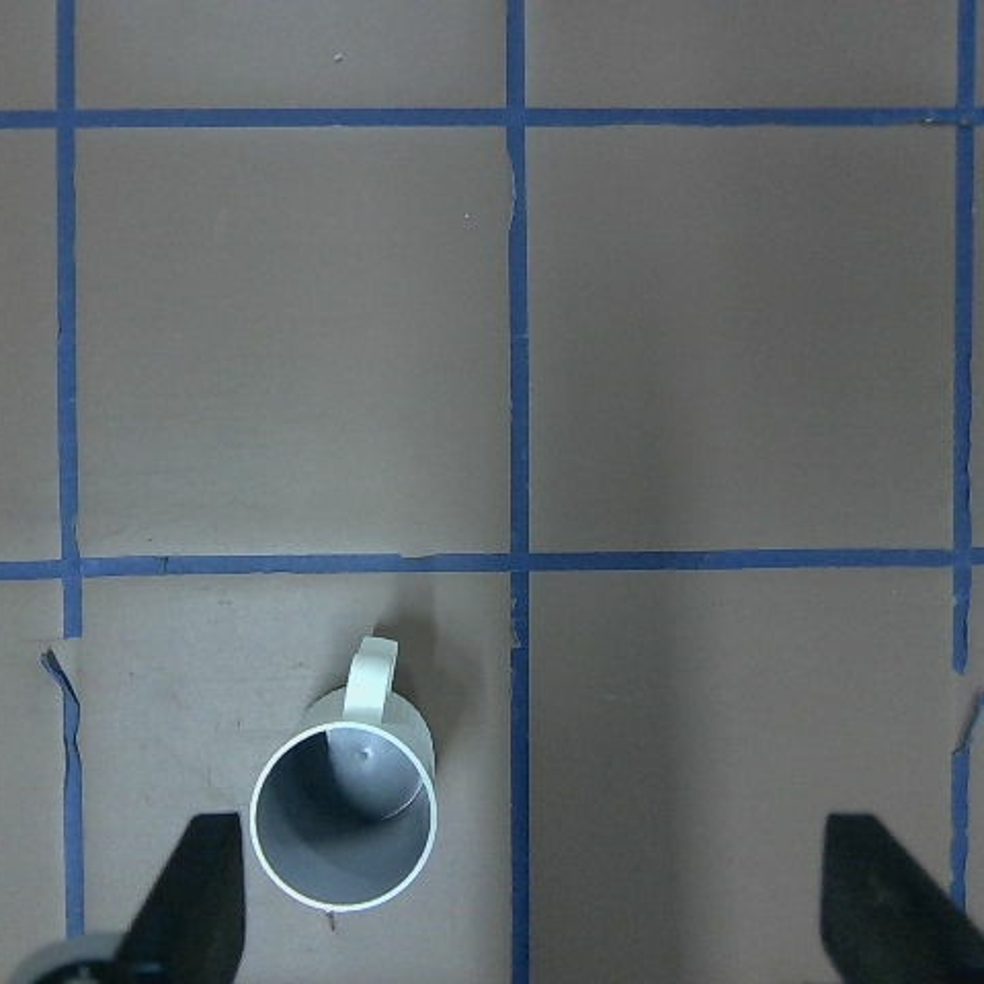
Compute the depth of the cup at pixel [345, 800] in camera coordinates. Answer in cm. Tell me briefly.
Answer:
Roughly 51.0 centimeters from the viewpoint.
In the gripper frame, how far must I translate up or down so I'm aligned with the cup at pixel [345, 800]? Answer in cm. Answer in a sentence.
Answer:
It's 14.5 centimeters down in the gripper's frame.
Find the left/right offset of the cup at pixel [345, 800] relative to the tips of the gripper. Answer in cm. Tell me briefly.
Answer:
Something like 7.2 centimeters to the left.
